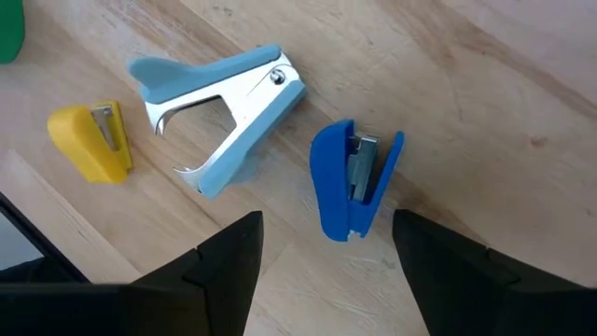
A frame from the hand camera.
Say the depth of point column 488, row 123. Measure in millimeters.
89 mm
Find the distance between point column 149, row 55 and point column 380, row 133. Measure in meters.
0.100 m
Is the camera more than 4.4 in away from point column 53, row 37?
Yes
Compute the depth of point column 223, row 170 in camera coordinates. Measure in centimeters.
9.7 cm
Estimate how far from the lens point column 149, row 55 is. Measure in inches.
5.0 in
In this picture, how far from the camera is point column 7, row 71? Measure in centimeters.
15.9 cm
